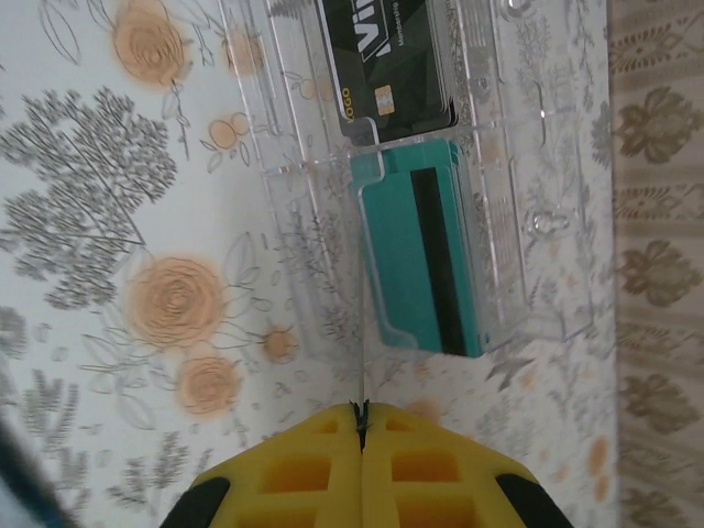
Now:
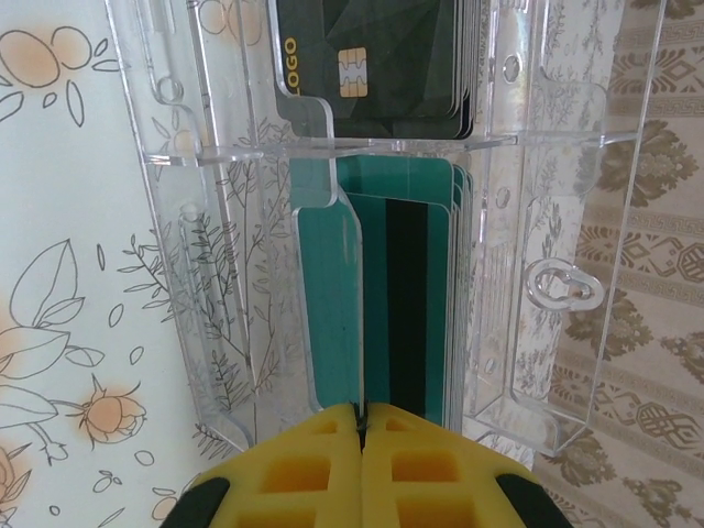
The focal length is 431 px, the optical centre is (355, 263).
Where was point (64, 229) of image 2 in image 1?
[245, 226]
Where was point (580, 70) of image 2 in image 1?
[576, 62]
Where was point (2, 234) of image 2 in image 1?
[218, 231]
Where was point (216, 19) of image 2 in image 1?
[309, 90]
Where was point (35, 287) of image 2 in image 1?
[235, 262]
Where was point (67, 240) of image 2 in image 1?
[247, 232]
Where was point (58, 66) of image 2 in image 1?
[235, 134]
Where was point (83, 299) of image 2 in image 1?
[258, 268]
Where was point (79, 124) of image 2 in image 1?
[248, 165]
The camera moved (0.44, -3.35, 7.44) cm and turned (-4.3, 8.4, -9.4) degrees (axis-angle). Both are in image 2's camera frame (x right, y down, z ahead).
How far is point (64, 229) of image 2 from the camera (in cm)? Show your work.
In image 1: (245, 226)
Lens distortion: small
Without the rotation = (245, 226) rotated by (4.3, -8.4, 9.4) degrees = (184, 167)
Parallax in x = 184 - 64 = 120 px
Pixels from centre = 184 - 355 = -171 px
Depth = (focal length * move right - pixels from centre * move ahead) / parallax = (431 * 0.44 - (-171) * 7.44) / 120 = (189.64 - (-1272.24)) / 120 = 1461.88 / 120 = 12.2 cm
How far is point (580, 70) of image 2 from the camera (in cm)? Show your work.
In image 1: (576, 62)
Lens distortion: small
Without the rotation = (576, 62) rotated by (4.3, -8.4, 9.4) degrees = (538, 70)
Parallax in x = 538 - 580 = -42 px
Pixels from centre = 538 - 355 = 183 px
Depth = (focal length * move right - pixels from centre * move ahead) / parallax = (431 * 0.44 - 183 * 7.44) / (-42) = (189.64 - 1361.52) / (-42) = -1171.88 / (-42) = 27.9 cm
